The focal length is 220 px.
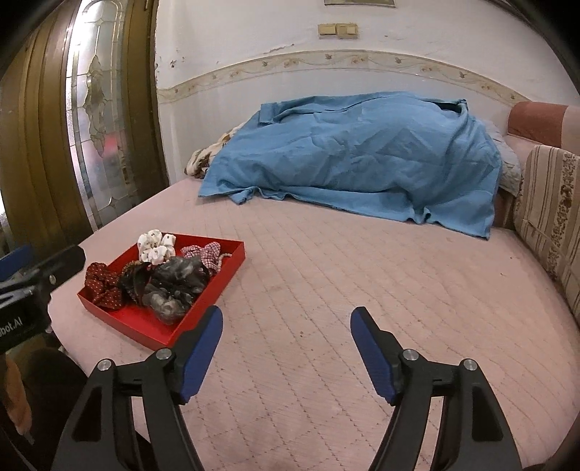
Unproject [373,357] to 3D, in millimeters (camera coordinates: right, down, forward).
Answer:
(36, 44, 79)

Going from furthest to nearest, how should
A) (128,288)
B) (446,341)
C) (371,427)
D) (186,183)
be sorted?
(186,183), (128,288), (446,341), (371,427)

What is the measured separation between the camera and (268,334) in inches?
10.41

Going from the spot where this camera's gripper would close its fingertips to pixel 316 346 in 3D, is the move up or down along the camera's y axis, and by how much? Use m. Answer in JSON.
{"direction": "down", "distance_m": 0.078}

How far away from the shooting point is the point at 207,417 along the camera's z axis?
16.7 cm

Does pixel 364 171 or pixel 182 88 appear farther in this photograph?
pixel 182 88

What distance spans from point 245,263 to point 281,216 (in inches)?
8.18

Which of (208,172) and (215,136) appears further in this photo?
(215,136)

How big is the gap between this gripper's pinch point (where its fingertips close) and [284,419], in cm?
13.2

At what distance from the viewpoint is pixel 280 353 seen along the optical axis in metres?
0.238

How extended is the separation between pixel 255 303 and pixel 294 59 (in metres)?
1.017

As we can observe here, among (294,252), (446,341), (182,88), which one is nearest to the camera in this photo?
(446,341)

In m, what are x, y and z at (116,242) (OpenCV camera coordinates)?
(-0.468, -0.021, 0.484)

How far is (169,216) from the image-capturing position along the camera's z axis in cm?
60.2

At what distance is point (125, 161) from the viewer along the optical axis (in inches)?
35.63

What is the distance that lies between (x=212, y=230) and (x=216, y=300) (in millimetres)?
244

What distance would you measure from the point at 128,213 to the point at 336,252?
747 millimetres

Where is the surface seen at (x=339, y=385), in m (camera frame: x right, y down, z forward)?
(0.056, 0.142, 0.199)

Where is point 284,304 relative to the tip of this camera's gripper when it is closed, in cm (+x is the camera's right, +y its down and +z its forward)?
(-0.4, 4.0, 18.3)

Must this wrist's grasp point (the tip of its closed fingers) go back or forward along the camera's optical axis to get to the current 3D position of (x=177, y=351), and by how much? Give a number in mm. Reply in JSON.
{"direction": "back", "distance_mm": 56}

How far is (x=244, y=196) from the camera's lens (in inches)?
25.48

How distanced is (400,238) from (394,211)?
14.1 cm

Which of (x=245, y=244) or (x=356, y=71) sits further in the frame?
(x=356, y=71)

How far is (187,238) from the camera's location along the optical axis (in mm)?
421

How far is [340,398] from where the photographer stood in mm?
185

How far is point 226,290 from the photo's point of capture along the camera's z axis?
0.338 metres

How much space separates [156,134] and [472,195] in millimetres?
1526
